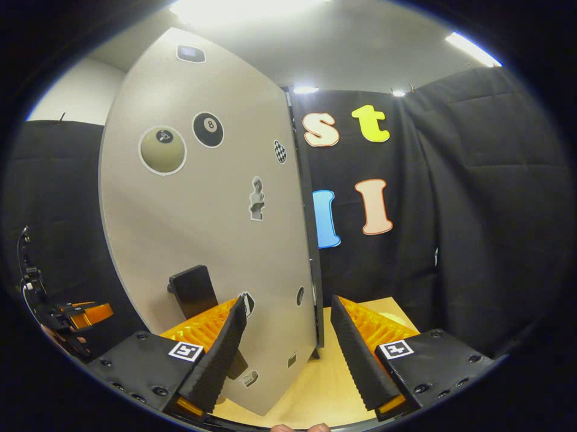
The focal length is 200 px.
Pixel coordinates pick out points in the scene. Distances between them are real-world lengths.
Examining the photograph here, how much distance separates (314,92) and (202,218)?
109.8 cm

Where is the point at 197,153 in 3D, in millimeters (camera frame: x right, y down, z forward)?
(-89, -70, 164)

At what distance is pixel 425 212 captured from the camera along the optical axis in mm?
767

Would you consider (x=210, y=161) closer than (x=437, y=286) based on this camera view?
Yes

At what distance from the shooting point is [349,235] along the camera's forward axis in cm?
87.1

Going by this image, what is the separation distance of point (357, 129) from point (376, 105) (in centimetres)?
26.7

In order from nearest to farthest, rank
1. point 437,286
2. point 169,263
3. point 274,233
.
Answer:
1. point 169,263
2. point 274,233
3. point 437,286

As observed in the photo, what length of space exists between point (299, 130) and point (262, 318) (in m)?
0.405

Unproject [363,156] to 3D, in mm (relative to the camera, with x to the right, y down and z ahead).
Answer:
(379, -339, 874)

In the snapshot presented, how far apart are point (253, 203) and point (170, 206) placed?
12.1cm

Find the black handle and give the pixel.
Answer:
(192, 290)

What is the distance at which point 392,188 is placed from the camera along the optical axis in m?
0.862

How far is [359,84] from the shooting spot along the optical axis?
88.0 centimetres

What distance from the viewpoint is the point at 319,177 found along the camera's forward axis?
2.848 ft

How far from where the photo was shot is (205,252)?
0.547 feet

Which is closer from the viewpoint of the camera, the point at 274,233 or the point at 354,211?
the point at 274,233

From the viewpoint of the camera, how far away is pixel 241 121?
22.8cm

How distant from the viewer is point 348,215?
34.29 inches
